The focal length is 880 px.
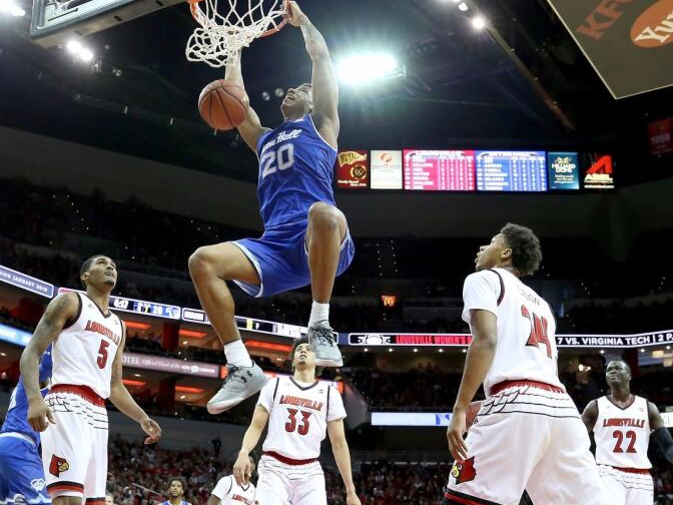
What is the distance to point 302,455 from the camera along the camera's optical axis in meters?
7.69

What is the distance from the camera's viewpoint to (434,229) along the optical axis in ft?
136

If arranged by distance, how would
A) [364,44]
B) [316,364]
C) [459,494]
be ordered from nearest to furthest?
[459,494] < [316,364] < [364,44]

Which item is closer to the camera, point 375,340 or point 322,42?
point 322,42

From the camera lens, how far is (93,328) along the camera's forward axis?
6.34 m

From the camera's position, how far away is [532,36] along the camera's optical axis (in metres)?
23.6

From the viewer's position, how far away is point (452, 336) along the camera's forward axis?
36262 millimetres

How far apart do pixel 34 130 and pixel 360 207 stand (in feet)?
48.8

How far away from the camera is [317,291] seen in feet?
17.9

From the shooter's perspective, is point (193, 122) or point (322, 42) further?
point (193, 122)

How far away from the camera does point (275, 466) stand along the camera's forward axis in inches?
298

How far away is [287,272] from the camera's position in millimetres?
5614

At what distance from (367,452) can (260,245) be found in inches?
1286

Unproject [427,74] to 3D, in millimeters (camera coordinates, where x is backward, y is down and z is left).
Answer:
(-28695, -5759, -2929)

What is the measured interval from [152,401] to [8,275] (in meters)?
9.43

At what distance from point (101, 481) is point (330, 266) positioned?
221 centimetres

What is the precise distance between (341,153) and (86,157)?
37.4 ft

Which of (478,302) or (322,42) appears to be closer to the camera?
(478,302)

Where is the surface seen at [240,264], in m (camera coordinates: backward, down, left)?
(-5.36, 0.07, 0.58)

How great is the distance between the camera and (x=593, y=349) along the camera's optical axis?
118ft

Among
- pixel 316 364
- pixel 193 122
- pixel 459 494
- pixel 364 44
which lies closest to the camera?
pixel 459 494

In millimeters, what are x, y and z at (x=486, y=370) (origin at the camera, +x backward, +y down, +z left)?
(-4667, 619, -787)

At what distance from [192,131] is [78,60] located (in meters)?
10.8
